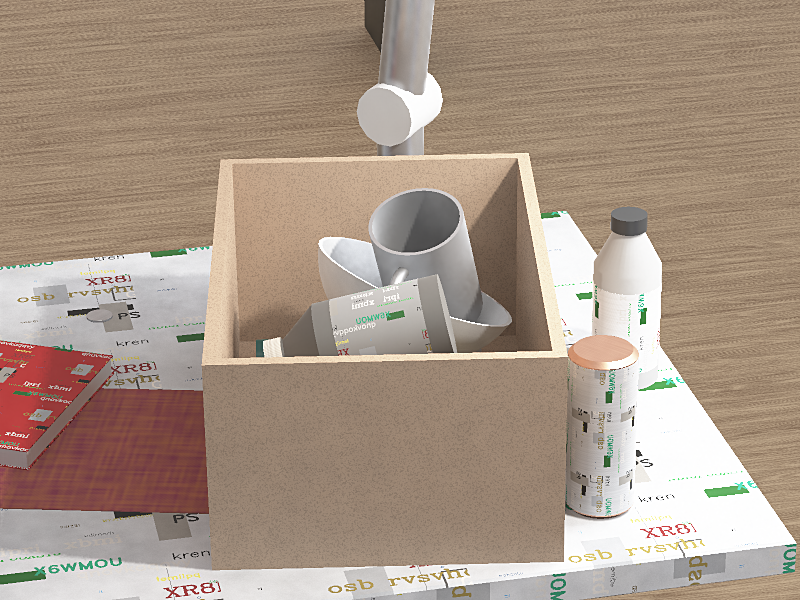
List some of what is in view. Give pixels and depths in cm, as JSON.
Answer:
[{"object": "bottle", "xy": [373, 324], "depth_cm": 188.7}, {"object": "can", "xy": [601, 426], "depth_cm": 190.3}]

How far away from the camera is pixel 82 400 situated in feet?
6.92

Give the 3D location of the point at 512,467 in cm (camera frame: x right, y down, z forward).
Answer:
(8.2, 12.2, 185.1)

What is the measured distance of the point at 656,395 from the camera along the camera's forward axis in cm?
212.2

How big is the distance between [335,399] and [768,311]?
250.9 cm

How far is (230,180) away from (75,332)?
0.765ft

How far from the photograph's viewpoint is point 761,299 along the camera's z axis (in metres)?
4.28

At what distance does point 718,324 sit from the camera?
4201mm

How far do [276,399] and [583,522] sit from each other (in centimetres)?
27.4

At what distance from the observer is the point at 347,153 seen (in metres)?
4.88

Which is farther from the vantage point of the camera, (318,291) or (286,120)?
(286,120)

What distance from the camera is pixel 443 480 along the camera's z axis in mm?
1854

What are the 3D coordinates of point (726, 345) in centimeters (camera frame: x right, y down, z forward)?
(52.9, 7.4, 413.2)

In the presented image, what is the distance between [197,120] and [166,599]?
325.7cm

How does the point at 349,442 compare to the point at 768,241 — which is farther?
the point at 768,241

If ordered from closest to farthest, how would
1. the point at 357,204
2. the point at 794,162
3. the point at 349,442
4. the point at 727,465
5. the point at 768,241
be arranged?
the point at 349,442, the point at 727,465, the point at 357,204, the point at 768,241, the point at 794,162

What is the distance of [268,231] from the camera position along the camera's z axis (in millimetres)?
2169

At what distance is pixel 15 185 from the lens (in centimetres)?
475.9
